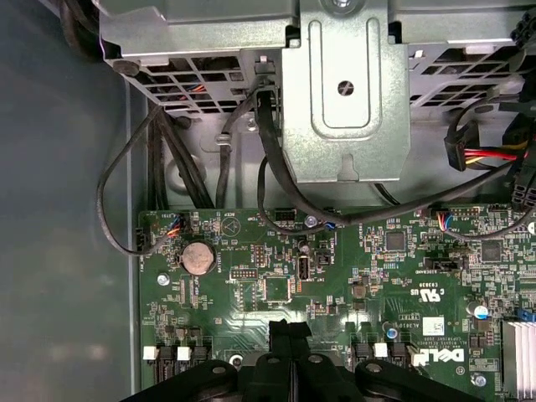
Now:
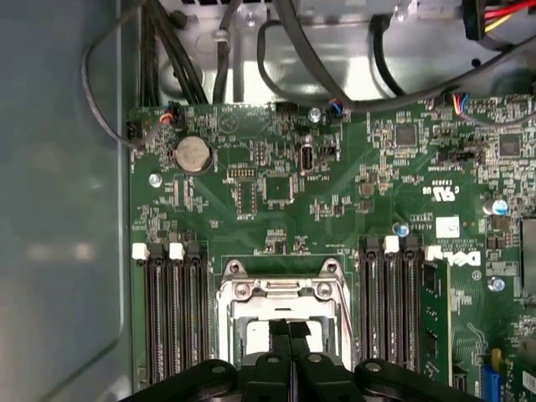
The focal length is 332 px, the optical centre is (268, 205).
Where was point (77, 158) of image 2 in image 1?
[94, 284]
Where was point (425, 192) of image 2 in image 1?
[412, 293]
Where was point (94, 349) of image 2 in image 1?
out of view
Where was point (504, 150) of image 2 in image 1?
[486, 255]
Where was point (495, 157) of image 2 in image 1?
[477, 262]
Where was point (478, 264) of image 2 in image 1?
[462, 360]
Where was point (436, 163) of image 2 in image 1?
[423, 267]
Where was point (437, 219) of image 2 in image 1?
[424, 318]
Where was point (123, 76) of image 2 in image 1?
[132, 183]
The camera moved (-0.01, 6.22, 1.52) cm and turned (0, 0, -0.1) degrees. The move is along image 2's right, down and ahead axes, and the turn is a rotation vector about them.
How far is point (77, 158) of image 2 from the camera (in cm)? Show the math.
Match in image 1: (94, 284)
Lens distortion: small
Corrected for the turn = (94, 284) rotated by (0, 0, 0.1) degrees = (94, 284)
Shift in y = 284 - 158 = 126 px
Pixels from centre = 284 - 205 = 79 px
Depth = (focal length * move down - pixels from centre * move ahead) / shift = (332 * 6.22 - 79 * 1.52) / 126 = (2065.04 - 120.08) / 126 = 1944.96 / 126 = 15.4 cm
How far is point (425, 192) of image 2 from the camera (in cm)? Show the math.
Match in image 1: (412, 293)
Lens distortion: small
Corrected for the turn = (412, 293) rotated by (0, 0, 0.1) degrees = (412, 293)
Shift in y = 293 - 192 = 101 px
Pixels from centre = 293 - 205 = 88 px
Depth = (focal length * move down - pixels from centre * move ahead) / shift = (332 * 6.22 - 88 * 1.52) / 101 = (2065.04 - 133.76) / 101 = 1931.28 / 101 = 19.1 cm
